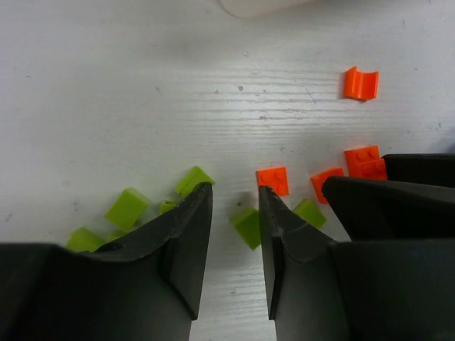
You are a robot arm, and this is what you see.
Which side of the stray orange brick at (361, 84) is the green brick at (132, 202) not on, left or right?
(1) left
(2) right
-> 2
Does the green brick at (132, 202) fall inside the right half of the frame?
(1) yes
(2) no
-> 2
